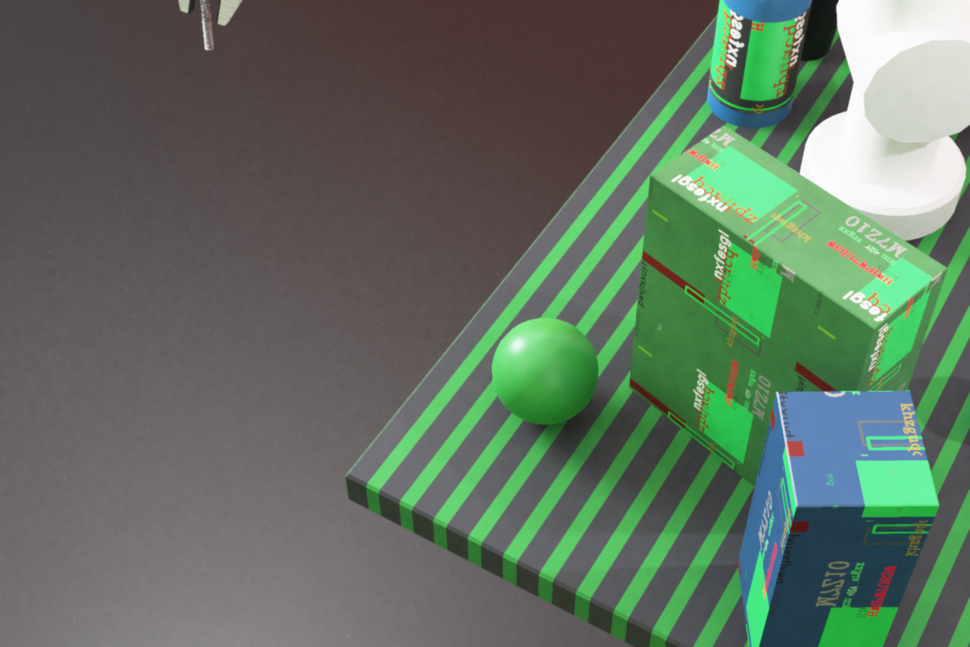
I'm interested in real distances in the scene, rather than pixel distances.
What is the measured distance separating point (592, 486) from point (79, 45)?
6.797ft

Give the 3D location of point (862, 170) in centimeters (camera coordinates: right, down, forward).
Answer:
(27.8, -11.2, 105.2)

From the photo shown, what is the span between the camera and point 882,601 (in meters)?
0.777

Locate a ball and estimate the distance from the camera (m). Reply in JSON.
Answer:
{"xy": [545, 371], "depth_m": 0.907}

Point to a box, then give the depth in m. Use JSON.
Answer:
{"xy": [766, 296], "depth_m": 0.805}

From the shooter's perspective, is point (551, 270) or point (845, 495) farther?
point (551, 270)

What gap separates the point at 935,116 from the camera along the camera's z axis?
98.2 centimetres

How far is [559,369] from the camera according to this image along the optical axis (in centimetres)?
90.8

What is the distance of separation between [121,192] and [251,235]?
256 millimetres

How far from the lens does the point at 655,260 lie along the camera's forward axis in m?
0.870

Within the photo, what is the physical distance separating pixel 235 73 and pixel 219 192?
32.0 cm

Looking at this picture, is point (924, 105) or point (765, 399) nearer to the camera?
point (765, 399)

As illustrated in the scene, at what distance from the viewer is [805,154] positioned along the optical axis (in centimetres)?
108.3

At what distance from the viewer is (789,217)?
0.803m

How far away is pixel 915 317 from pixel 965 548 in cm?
18.8

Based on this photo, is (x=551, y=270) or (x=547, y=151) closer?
(x=551, y=270)

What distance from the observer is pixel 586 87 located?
260.7 centimetres

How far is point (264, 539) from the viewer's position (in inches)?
77.94

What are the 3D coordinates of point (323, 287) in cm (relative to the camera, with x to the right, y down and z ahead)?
(-25.9, -5.8, 229.0)
